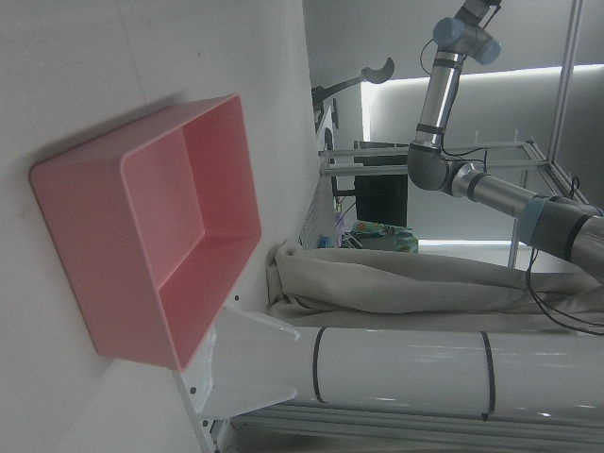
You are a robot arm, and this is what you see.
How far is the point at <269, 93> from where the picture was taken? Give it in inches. 45.6 inches
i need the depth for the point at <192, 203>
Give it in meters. 0.703 meters
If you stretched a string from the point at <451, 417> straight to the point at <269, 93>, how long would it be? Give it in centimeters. 86.7 centimeters
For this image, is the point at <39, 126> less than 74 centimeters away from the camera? yes
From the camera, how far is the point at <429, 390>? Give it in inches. 25.6 inches
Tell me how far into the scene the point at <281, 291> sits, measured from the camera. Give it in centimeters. 111.3 centimeters
